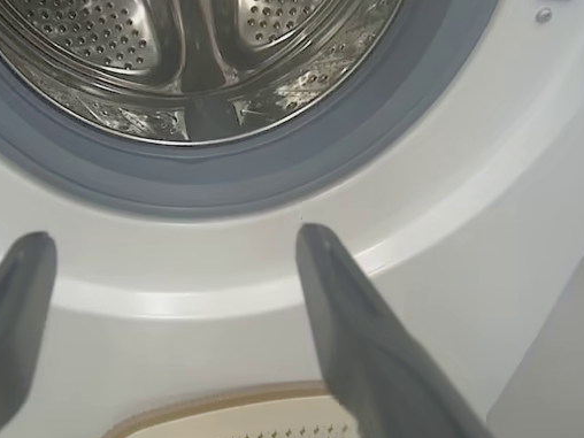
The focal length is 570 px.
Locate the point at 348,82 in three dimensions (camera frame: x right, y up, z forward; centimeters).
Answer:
(3.6, 8.7, 36.7)

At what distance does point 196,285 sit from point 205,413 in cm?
11.1

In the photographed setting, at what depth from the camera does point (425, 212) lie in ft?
1.314

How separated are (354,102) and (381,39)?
4.2 cm

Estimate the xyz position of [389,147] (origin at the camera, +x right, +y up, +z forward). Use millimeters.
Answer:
(59, 45, 368)

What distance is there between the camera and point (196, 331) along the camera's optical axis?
0.412 metres

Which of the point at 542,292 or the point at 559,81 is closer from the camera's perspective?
the point at 559,81

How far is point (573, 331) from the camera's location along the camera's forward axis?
0.756m

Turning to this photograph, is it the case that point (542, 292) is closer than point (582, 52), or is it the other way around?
point (582, 52)

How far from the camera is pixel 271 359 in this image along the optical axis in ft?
1.483

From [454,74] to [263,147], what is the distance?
122mm

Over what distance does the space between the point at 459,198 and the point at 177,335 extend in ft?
0.695

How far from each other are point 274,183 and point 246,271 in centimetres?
7.7

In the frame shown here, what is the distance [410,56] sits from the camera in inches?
13.17

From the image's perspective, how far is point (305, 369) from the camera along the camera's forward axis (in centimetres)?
47.0

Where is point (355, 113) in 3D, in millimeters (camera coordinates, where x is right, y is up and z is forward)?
(38, 65, 354)

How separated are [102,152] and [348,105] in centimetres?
15.5

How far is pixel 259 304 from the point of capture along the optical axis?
0.413 m

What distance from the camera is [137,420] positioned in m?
0.425

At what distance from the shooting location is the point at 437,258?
415mm

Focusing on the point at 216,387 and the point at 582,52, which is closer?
the point at 582,52
